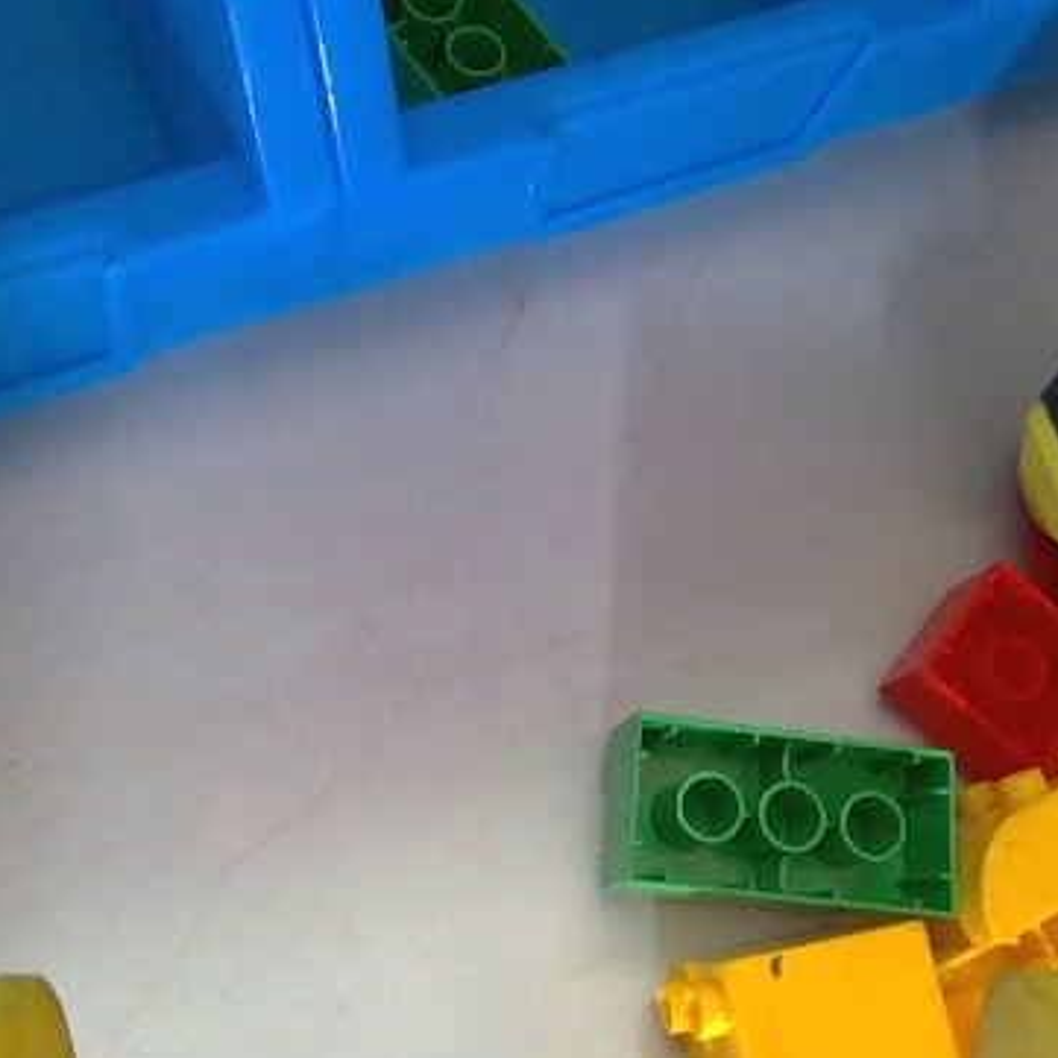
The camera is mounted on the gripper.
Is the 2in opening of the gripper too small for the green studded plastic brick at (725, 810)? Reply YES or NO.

NO.

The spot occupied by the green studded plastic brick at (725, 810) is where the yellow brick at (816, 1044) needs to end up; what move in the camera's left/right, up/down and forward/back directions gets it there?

Left: 0.4in; up: 1.4in; forward: 1.0in.

